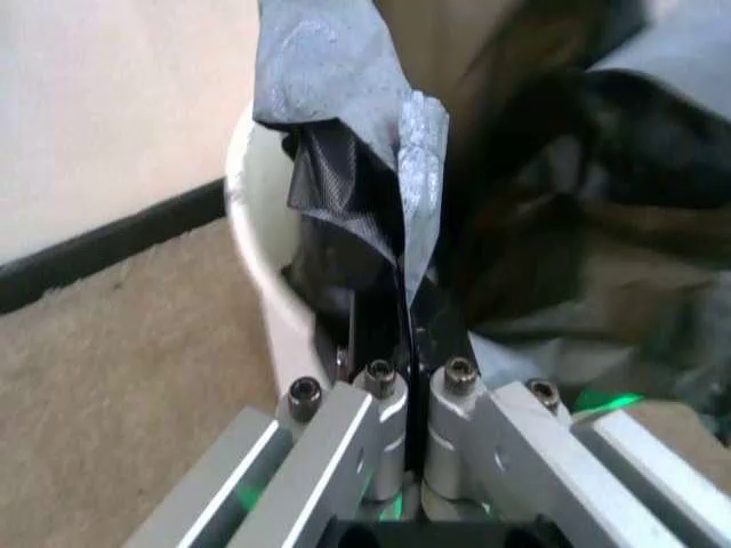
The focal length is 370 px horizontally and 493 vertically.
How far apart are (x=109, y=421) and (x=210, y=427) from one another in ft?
0.368

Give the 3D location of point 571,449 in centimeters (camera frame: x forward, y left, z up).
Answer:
(6.5, -3.7, -2.3)

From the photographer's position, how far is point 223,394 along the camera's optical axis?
17.86 inches

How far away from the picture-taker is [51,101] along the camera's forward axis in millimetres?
372

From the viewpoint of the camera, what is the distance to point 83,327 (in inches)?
18.19

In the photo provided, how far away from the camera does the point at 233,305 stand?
512 mm

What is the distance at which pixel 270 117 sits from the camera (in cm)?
12.1

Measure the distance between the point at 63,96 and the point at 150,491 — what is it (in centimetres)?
32.1

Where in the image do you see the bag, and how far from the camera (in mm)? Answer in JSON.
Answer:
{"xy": [343, 171], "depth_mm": 115}

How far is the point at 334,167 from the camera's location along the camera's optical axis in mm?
115

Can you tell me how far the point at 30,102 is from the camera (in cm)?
36.3

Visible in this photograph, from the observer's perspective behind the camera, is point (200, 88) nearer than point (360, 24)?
No

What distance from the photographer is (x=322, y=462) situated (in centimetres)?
6.6

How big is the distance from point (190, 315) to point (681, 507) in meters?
0.518

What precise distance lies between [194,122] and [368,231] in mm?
443

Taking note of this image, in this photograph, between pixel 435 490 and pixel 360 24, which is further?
pixel 360 24

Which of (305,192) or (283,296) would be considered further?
(283,296)

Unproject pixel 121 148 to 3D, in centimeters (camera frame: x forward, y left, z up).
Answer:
(43.7, 28.7, 11.4)
